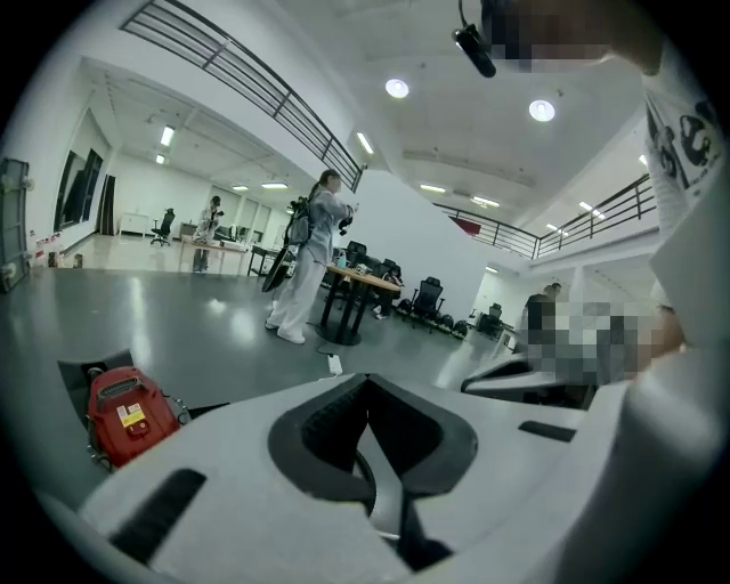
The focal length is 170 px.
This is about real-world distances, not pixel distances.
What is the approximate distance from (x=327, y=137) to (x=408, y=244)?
3.396 meters

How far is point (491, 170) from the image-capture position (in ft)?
16.580

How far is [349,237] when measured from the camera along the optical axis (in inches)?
182.95

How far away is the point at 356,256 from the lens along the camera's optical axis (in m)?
2.771

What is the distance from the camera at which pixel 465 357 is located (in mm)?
2525

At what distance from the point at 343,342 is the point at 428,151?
7.763m

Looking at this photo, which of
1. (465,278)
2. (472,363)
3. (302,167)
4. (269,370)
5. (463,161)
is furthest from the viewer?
(463,161)

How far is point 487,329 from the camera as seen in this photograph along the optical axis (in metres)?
5.162

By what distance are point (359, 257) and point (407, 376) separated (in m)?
1.940

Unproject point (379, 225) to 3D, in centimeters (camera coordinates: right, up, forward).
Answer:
(37.0, 173.2, 437.3)

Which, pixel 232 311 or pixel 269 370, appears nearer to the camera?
pixel 269 370

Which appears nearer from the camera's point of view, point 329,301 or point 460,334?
point 329,301

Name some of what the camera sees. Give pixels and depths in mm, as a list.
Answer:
- table (359, 278): 1460 mm

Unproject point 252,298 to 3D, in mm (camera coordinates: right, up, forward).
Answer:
(-1539, -105, 2110)

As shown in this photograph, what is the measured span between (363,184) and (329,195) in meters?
4.102

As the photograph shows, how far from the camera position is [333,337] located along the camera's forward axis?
72.93 inches

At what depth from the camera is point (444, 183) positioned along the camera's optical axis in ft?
23.367

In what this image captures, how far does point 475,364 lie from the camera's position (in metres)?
2.343
